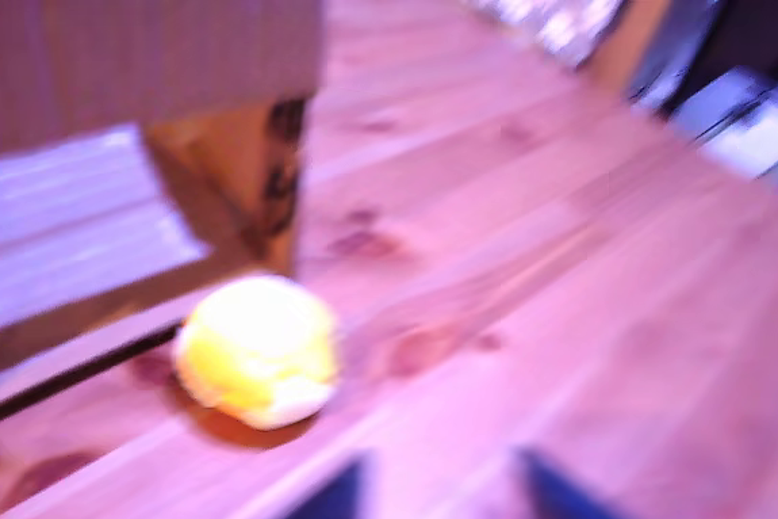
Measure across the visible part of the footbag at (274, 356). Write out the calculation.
Real size ≈ 5.7 cm
Endpoints: (190, 314), (333, 386)
Size in pixels = √((333 - 190)² + (386 - 314)²) = 160 px
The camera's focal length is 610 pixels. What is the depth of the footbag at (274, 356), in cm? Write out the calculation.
Depth = focal length × real size / size in pixels = 610 × 5.7 / 160 = 21.7 cm
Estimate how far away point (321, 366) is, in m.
0.226
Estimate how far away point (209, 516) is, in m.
0.210
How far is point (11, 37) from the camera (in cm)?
15.1
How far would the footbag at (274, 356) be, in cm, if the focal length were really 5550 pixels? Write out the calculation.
Depth = focal length × real size / size in pixels = 5550 × 5.7 / 160 = 197.7 cm
